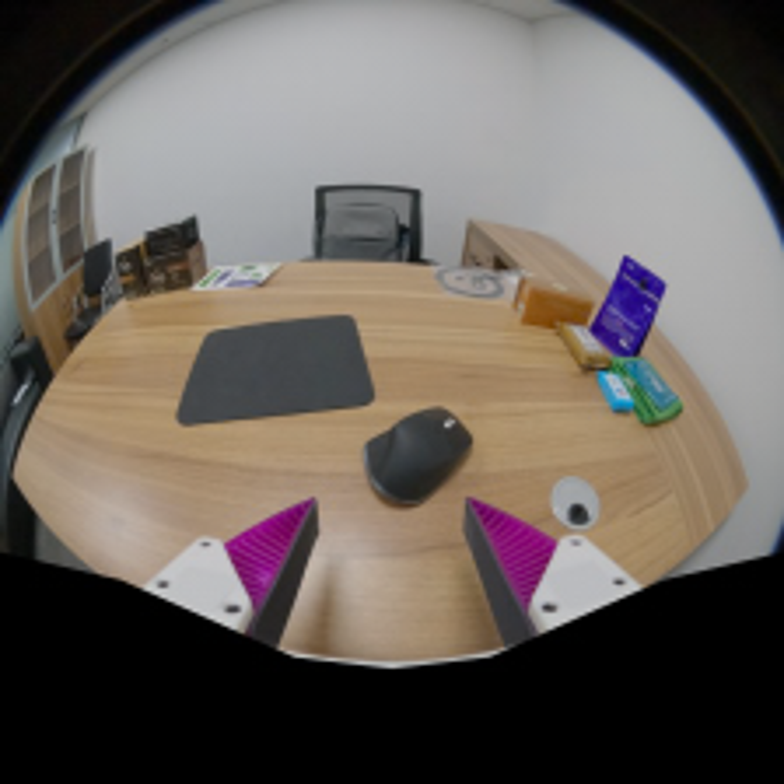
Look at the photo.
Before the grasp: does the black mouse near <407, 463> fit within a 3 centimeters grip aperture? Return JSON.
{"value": false}

